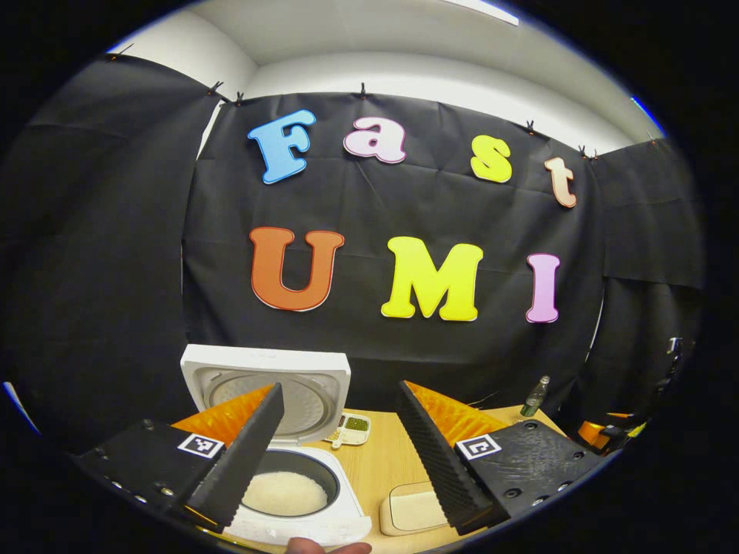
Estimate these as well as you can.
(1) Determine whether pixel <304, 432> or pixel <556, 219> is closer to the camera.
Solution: pixel <304, 432>
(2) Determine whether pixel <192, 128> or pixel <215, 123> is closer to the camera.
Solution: pixel <192, 128>
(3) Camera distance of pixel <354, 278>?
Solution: around 79.8 cm
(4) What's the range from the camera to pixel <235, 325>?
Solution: around 75.8 cm
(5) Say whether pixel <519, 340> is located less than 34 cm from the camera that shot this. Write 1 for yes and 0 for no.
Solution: 0
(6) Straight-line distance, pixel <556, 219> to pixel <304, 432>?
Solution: around 109.1 cm
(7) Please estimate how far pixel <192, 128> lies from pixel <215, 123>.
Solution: around 14.4 cm
